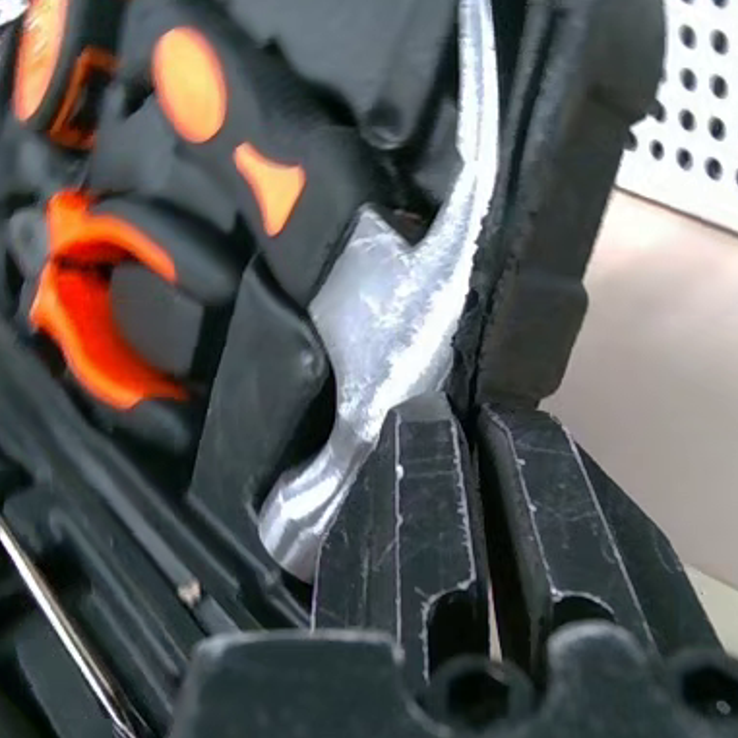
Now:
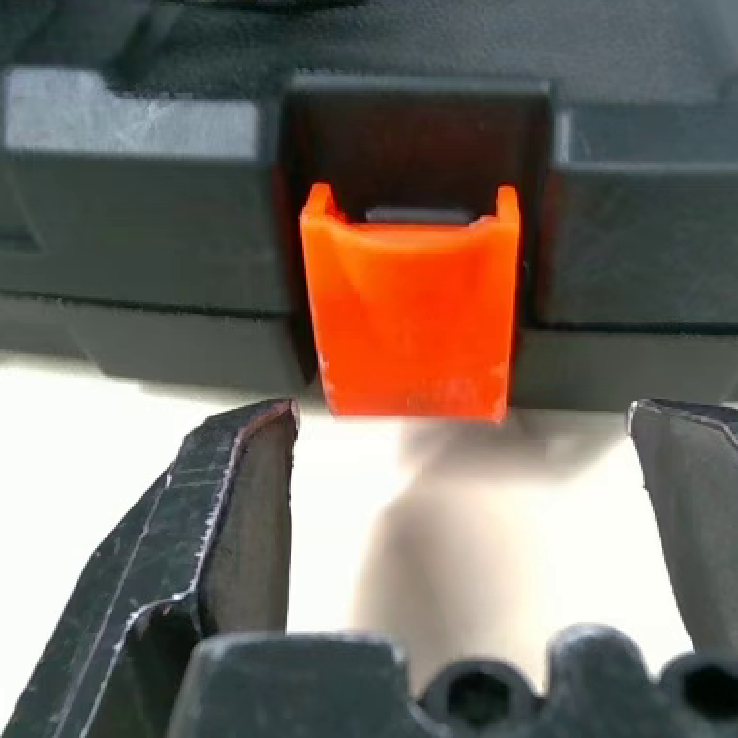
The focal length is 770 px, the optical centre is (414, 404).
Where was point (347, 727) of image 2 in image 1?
on the gripper
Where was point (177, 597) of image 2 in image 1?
on the gripper
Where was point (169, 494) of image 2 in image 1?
on the gripper
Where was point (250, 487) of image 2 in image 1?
on the gripper
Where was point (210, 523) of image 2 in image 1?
on the gripper
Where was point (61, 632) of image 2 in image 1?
on the gripper
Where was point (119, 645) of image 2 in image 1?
on the gripper
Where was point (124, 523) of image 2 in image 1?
on the gripper
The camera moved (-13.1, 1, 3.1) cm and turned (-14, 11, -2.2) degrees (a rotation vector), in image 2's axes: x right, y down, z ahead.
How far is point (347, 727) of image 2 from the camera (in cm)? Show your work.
Match in image 1: it moves with the camera, so can't triangulate
Depth by eye ≈ 5.2 cm
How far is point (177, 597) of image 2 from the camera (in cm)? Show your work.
Match in image 1: it moves with the camera, so can't triangulate
Depth by eye ≈ 6.0 cm
